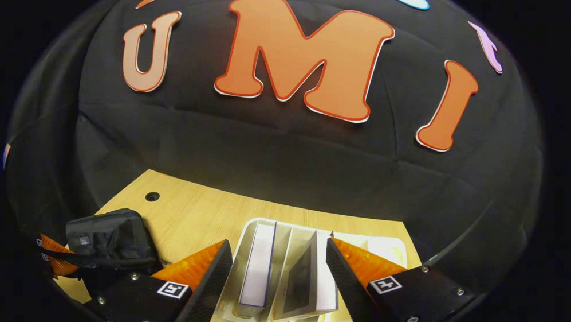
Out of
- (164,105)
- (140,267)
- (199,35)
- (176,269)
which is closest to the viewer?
(176,269)

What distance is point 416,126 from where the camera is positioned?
1.185ft

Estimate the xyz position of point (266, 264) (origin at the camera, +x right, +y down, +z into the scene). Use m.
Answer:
(-0.022, 0.143, 0.191)

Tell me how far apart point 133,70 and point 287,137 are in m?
0.542

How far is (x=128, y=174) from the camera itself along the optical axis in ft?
1.723

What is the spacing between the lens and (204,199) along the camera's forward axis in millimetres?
555

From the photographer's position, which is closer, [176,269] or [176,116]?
[176,269]

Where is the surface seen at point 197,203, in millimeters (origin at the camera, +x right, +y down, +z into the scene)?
(-281, 153, 529)

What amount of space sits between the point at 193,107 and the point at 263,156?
244mm

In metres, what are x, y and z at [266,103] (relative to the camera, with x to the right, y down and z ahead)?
(-0.041, -0.147, 0.394)

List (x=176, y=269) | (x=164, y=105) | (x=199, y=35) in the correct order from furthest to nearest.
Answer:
1. (x=164, y=105)
2. (x=199, y=35)
3. (x=176, y=269)

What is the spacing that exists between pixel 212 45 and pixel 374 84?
365mm

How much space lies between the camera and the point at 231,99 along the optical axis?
398 mm

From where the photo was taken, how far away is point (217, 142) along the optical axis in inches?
19.22

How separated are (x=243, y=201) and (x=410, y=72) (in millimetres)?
633

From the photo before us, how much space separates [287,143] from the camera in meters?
0.455

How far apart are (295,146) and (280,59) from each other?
0.234 m

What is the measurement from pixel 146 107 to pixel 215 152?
0.289 metres

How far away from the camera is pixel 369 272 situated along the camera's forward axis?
0.275ft

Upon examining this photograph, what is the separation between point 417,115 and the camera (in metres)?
0.344

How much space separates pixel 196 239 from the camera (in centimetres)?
40.1

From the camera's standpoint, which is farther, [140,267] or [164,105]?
[164,105]

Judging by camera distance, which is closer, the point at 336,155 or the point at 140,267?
the point at 140,267
